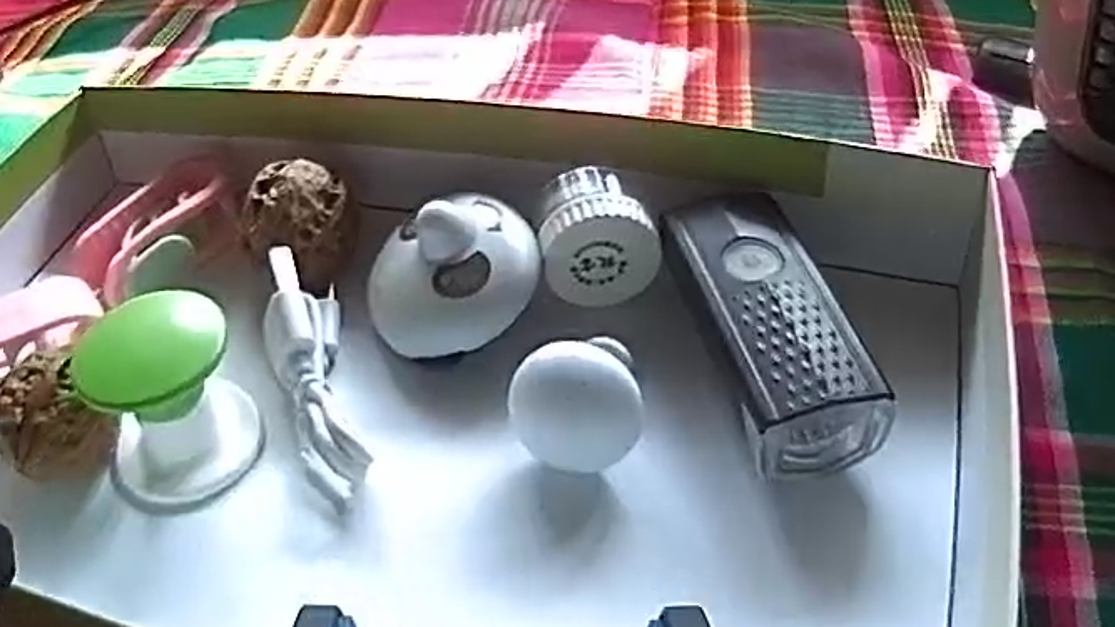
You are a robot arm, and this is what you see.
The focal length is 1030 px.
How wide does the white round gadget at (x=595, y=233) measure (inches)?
I'd put it at 1.0 inches.
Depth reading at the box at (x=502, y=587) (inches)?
7.2 inches.
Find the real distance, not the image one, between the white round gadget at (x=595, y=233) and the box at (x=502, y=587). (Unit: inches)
approx 3.0 inches
